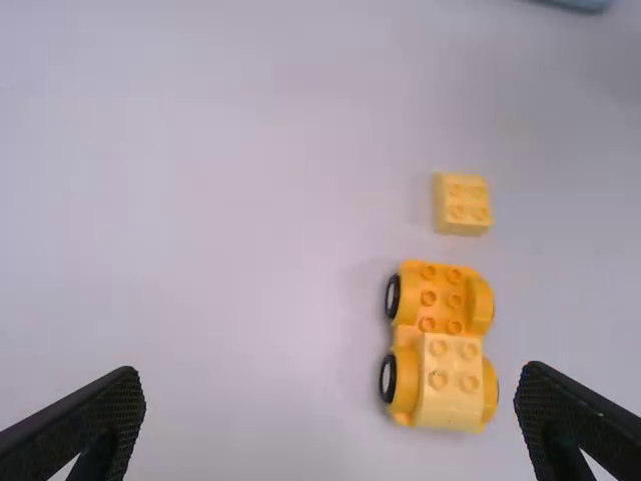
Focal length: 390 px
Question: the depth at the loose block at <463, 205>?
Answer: 26.2 cm

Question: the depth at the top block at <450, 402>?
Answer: 19.3 cm

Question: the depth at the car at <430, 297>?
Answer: 22.9 cm

